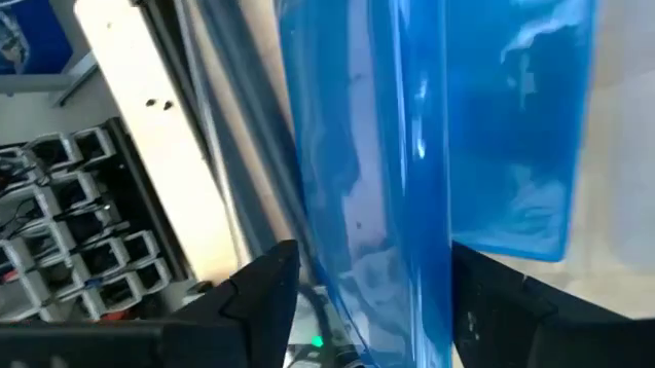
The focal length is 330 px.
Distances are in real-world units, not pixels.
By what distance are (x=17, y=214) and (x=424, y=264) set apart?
1709mm

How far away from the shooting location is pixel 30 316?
126.3 centimetres

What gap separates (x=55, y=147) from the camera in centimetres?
127.5

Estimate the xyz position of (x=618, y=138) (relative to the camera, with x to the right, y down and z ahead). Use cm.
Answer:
(13.2, -2.1, 14.8)

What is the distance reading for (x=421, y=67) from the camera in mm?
75

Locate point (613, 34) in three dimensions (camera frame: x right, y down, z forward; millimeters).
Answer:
(121, -63, 139)

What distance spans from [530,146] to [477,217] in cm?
4.1

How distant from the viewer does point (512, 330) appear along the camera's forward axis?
0.065 meters

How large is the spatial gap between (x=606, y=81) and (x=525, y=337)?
0.459 feet

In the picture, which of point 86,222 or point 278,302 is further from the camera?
point 86,222

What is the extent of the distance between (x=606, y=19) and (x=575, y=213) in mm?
89

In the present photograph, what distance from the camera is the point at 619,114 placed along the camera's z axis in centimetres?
14.5

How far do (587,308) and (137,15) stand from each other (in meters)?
0.327

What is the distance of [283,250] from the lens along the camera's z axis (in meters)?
0.094

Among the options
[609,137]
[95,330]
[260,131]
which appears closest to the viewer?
[95,330]

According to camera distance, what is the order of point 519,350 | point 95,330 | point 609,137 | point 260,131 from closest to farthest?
point 95,330 → point 519,350 → point 609,137 → point 260,131

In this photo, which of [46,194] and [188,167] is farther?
[46,194]

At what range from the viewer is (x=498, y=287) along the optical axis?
7.0 centimetres

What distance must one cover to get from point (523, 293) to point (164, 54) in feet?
0.895

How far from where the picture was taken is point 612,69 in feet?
0.465

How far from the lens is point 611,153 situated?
151 mm

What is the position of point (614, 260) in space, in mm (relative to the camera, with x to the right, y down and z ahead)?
(144, 38, 164)
